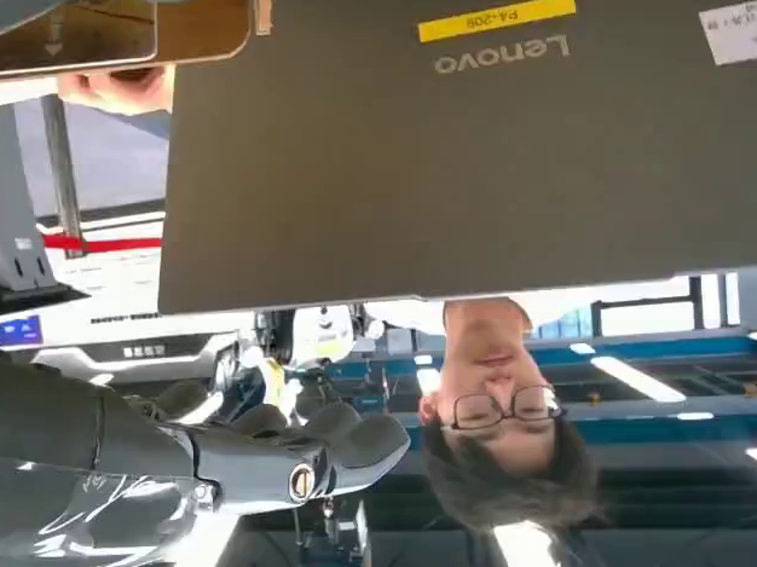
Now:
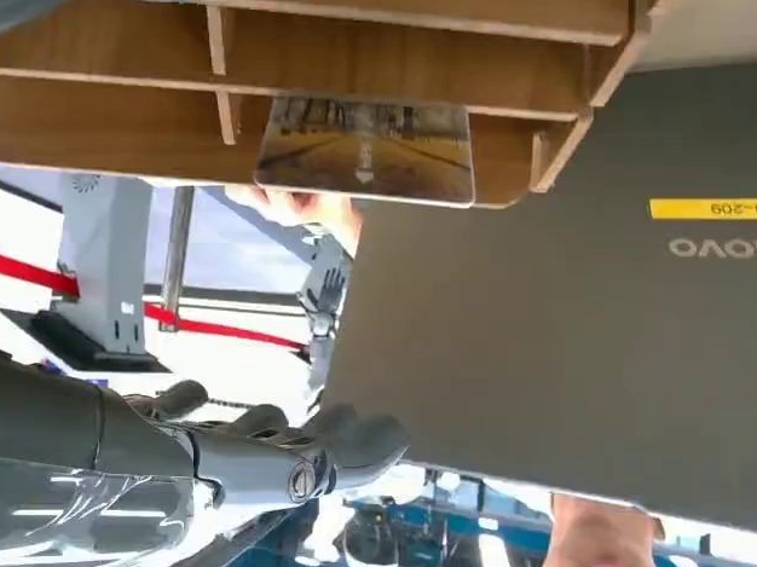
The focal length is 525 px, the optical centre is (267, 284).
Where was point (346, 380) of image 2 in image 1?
[179, 252]
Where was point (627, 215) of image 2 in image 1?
[400, 44]
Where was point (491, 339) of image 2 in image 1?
[296, 185]
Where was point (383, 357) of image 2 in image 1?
[208, 224]
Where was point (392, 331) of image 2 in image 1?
[213, 199]
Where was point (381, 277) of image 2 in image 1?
[197, 150]
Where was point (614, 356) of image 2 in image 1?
[396, 175]
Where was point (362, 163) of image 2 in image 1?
[57, 38]
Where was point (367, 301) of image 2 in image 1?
[187, 176]
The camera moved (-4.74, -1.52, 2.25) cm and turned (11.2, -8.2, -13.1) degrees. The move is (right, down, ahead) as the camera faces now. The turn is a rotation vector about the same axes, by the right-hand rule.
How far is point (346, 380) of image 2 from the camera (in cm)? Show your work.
Match in image 1: (179, 252)
Lens distortion: small
Corrected for the turn = (179, 252) rotated by (-11.2, 8.2, 13.1) degrees = (252, 344)
Shift in x = 252 - 346 = -94 px
Pixels from centre = 252 - 267 = -15 px
Depth = (focal length * move right - pixels from centre * move ahead) / shift = (525 * (-4.74) - (-15) * 2.25) / (-94) = (-2488.5 - (-33.75)) / (-94) = -2454.75 / (-94) = 26.1 cm
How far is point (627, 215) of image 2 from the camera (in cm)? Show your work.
Match in image 1: (400, 44)
Lens distortion: small
Corrected for the turn = (400, 44) rotated by (-11.2, 8.2, 13.1) degrees = (512, 193)
Shift in x = 512 - 627 = -115 px
Pixels from centre = 512 - 267 = 245 px
Depth = (focal length * move right - pixels from centre * move ahead) / shift = (525 * (-4.74) - 245 * 2.25) / (-115) = (-2488.5 - 551.25) / (-115) = -3039.75 / (-115) = 26.4 cm
